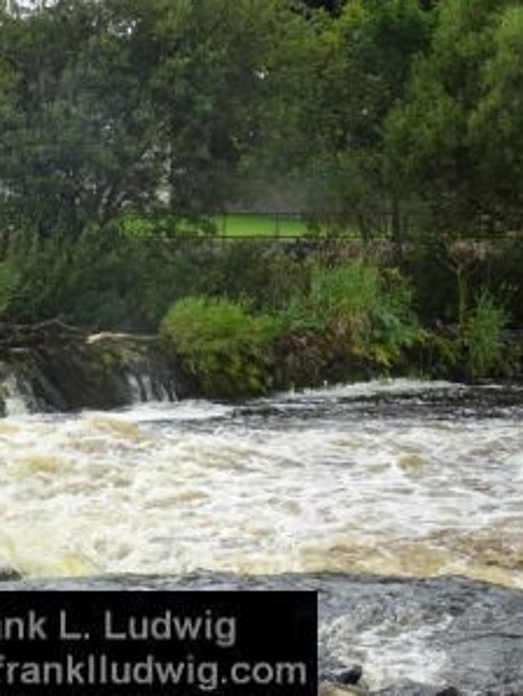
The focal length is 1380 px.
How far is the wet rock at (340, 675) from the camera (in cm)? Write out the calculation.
Edge pixels: (321, 676), (362, 675)
Real size ≈ 19.0 cm
Apparent size = √((362 − 321)² + (676 − 675)²) = 41 px
Distance = focal length × real size / apparent size = 1380 × 19.0 / 41 = 639.5 cm
